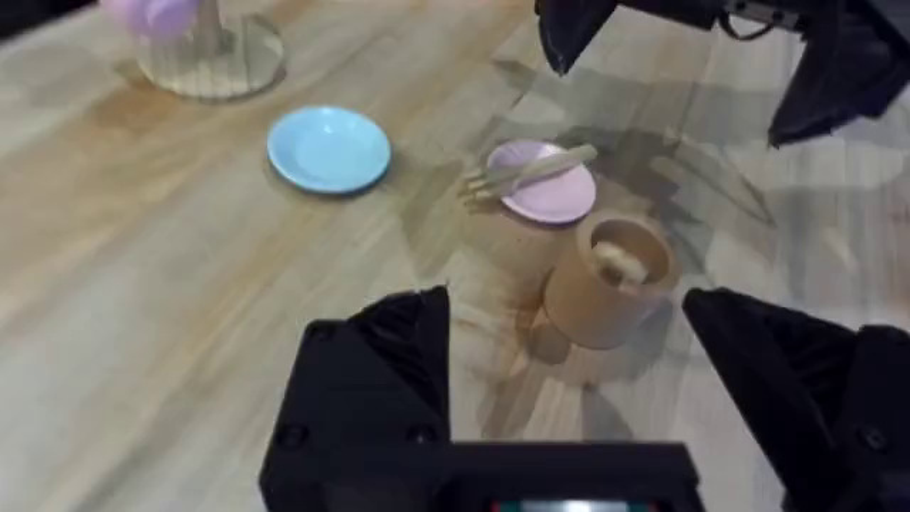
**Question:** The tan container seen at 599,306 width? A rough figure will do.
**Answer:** 6 centimetres

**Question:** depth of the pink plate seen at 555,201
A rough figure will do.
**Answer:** 36 centimetres

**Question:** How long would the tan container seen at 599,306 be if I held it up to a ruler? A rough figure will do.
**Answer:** 8 centimetres

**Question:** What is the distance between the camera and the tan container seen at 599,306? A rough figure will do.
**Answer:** 27 centimetres

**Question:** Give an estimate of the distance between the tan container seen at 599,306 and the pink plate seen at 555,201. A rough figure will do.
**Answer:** 11 centimetres

